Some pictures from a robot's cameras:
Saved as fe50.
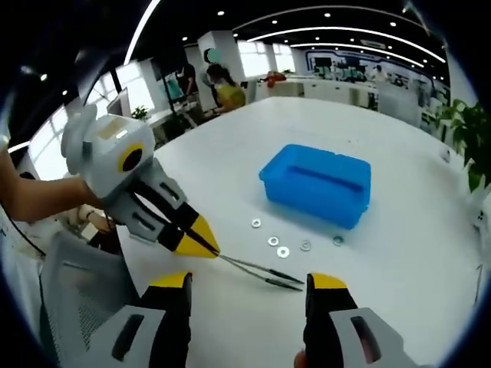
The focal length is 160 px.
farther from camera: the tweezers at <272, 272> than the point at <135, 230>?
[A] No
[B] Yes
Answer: B
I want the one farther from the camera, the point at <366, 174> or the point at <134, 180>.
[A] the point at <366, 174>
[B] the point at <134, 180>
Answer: A
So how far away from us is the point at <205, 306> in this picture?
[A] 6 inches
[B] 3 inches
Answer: A
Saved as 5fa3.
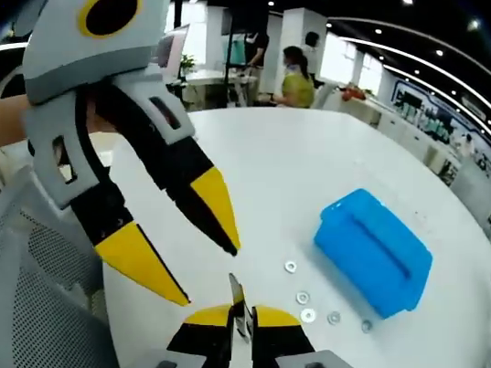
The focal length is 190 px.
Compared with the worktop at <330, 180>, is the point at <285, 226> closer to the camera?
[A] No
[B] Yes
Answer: B
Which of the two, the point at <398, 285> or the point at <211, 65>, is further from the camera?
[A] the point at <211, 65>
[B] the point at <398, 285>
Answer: A
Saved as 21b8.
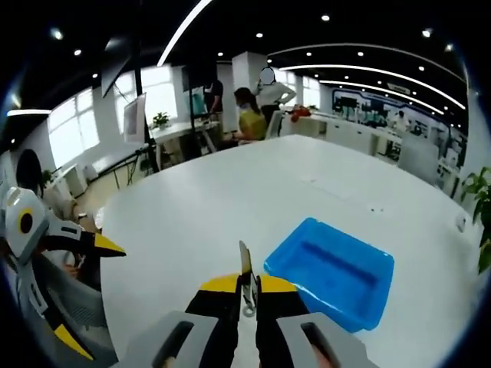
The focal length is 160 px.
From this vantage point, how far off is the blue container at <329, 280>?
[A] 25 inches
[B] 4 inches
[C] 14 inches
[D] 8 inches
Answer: D
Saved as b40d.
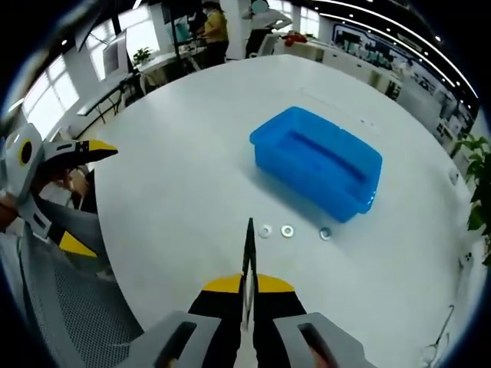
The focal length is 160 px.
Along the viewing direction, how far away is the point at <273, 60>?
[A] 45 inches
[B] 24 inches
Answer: B
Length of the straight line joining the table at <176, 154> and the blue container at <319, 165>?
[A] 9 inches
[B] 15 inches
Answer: A
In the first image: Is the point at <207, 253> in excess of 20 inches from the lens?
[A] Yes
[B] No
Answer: B
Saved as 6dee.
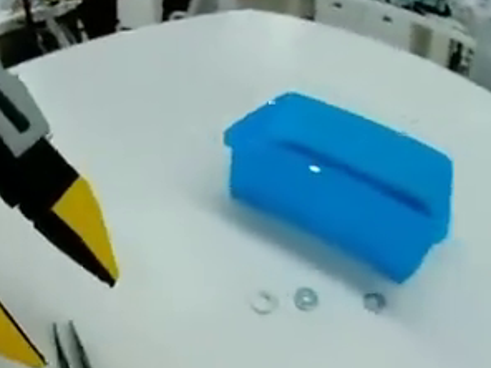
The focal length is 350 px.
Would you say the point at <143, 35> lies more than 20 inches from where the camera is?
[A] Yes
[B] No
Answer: A
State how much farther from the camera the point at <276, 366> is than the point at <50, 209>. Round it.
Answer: 2 inches
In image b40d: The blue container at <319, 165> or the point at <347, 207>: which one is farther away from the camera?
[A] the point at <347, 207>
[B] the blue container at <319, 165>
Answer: B
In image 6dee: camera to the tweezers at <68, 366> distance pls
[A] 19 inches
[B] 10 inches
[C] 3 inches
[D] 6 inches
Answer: D
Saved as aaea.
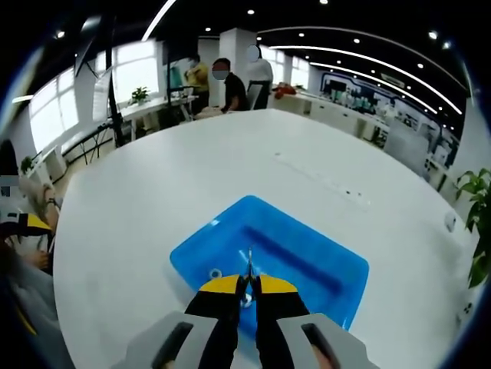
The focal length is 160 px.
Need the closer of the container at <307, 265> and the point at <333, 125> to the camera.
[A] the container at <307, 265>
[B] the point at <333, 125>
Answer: A
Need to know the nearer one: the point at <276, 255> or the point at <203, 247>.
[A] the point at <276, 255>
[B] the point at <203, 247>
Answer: B
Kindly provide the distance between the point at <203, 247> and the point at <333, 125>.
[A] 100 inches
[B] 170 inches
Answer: A
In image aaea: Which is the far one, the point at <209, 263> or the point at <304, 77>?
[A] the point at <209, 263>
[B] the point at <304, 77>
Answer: B
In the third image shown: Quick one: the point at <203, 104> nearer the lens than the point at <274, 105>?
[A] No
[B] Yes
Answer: B
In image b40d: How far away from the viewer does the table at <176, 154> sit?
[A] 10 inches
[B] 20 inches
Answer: A
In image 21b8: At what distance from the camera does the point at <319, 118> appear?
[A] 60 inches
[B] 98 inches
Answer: B
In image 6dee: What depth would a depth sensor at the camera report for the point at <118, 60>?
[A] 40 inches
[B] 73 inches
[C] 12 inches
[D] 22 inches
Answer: D
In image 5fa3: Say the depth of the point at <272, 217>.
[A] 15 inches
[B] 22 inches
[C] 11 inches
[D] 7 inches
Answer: C
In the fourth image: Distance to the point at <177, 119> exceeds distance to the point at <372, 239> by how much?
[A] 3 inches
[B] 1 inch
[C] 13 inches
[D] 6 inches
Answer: D
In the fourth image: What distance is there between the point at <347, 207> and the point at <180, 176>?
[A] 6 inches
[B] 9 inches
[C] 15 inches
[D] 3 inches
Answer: B
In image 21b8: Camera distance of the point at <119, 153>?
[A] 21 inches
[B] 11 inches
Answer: A
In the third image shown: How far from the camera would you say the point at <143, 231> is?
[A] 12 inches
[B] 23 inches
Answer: A
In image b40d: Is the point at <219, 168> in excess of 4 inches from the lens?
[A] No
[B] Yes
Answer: B
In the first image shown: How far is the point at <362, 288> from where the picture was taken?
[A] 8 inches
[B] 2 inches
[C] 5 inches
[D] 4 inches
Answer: C
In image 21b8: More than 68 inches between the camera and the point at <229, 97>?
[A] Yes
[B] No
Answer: A
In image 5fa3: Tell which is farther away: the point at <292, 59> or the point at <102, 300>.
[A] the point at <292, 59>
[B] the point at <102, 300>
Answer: A
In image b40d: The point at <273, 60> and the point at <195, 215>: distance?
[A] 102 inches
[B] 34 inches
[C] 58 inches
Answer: B
